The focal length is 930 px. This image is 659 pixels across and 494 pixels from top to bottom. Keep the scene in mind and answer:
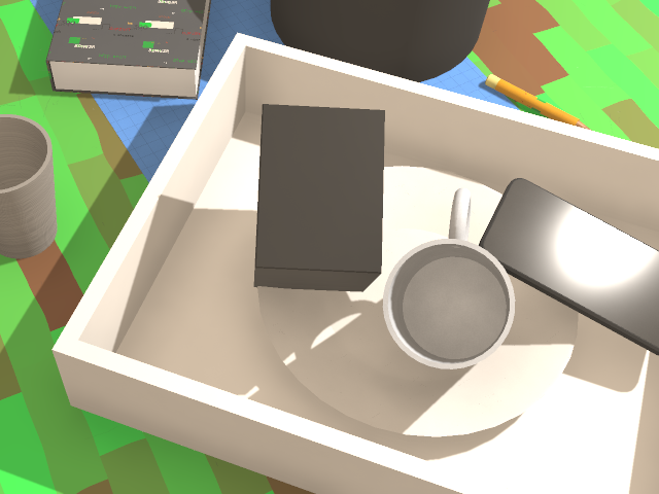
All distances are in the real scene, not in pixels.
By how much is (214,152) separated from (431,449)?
10.98 inches

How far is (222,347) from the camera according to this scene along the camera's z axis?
637 millimetres

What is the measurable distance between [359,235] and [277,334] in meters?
0.10

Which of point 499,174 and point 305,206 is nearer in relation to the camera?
point 305,206

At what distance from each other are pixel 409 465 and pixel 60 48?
0.45 metres

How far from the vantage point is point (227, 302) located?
659 millimetres

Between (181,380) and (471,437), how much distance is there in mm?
199

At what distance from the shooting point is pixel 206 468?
0.59 m

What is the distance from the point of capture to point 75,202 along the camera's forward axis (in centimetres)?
70.4

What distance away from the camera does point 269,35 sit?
82.8 cm

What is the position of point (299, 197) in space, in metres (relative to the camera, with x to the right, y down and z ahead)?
(-0.019, -0.031, 0.570)

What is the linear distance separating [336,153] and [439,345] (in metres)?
0.15

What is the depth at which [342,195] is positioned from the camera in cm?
57.3

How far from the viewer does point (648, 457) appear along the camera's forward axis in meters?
0.61

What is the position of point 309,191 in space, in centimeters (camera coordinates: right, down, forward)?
(-1.2, -3.4, 57.1)

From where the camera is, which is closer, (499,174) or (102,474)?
(102,474)

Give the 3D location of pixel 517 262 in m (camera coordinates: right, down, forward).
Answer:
(0.126, 0.011, 0.629)

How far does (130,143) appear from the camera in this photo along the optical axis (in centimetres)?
74.2

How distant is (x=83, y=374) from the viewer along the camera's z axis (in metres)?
0.56

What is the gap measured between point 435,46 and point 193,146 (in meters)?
0.24
